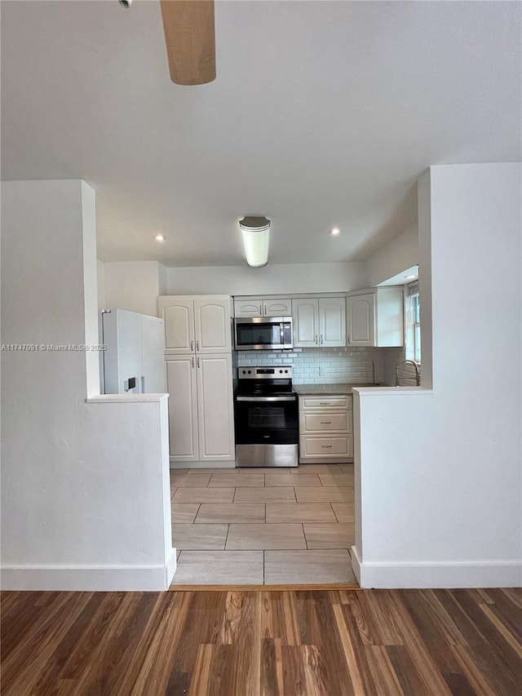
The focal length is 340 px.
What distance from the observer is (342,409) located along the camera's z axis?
12.5 feet

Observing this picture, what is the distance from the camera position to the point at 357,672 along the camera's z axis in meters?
1.39

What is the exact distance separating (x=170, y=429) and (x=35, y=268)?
7.46 ft

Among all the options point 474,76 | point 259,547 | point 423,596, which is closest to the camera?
point 474,76

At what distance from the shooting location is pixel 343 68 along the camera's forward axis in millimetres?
1163

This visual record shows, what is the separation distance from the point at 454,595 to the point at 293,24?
261 centimetres

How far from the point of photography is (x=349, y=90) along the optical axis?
1.26 metres

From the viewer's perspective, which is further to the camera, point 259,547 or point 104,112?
point 259,547

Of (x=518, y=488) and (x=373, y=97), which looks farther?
(x=518, y=488)

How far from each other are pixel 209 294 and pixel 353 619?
318 cm

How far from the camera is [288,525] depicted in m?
2.53

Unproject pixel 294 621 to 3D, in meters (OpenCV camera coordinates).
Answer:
(0.16, 1.34, 1.66)

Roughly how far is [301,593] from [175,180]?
2.39 meters

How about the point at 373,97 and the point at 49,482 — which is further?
the point at 49,482

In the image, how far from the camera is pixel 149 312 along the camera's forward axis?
12.2ft

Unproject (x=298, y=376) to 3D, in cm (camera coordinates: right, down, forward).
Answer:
(49, 37, 436)

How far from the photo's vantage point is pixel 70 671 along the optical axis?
1.43 meters

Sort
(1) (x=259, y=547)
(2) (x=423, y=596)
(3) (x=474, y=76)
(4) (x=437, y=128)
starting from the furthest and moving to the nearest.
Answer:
(1) (x=259, y=547) → (2) (x=423, y=596) → (4) (x=437, y=128) → (3) (x=474, y=76)

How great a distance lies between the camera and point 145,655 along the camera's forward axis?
1492 mm

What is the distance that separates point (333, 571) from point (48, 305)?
7.49ft

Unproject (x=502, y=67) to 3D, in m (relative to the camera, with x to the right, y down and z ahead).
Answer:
(0.84, -0.97, 1.17)

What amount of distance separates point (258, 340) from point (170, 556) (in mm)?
2448

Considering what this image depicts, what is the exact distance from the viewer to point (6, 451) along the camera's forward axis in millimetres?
1924
